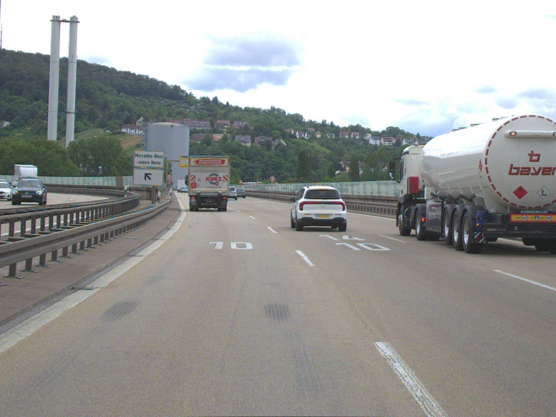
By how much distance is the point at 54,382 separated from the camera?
31.2 ft

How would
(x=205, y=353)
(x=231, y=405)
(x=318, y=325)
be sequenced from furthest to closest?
1. (x=318, y=325)
2. (x=205, y=353)
3. (x=231, y=405)

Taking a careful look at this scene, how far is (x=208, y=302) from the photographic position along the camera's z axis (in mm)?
16489

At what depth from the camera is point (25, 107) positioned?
16.0m

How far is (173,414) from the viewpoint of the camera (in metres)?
8.26

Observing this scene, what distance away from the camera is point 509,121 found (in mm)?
30130

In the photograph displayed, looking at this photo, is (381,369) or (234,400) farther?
(381,369)

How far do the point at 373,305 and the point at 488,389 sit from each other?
271 inches

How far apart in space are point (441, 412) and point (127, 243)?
2265 centimetres

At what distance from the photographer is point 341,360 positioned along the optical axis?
11.1 m

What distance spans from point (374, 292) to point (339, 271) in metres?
4.40

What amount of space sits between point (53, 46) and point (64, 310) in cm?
362

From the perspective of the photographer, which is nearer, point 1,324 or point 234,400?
point 234,400

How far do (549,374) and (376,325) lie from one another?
3681 mm

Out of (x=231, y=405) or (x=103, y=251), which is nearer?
(x=231, y=405)

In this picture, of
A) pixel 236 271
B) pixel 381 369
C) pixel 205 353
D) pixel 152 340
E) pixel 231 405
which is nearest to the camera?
pixel 231 405

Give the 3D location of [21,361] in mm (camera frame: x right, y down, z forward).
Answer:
(-2286, 1357, 10605)

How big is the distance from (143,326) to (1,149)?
4.13 meters

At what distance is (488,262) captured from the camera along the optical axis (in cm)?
2639

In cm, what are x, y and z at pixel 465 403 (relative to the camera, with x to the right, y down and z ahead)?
(138, 143, 878)

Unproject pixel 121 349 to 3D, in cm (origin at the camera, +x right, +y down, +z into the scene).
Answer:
(-152, 136, 1159)

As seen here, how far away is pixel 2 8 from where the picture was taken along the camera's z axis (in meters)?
16.0

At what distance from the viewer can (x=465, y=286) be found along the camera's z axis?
1992cm
